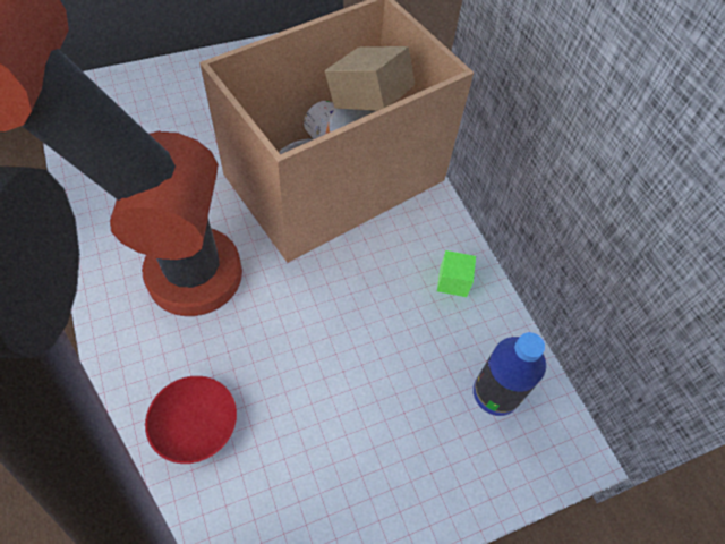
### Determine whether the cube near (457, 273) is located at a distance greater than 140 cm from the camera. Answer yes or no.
No.

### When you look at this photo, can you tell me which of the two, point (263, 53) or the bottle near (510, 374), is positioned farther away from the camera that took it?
point (263, 53)

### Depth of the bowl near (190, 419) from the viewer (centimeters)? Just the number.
73.5

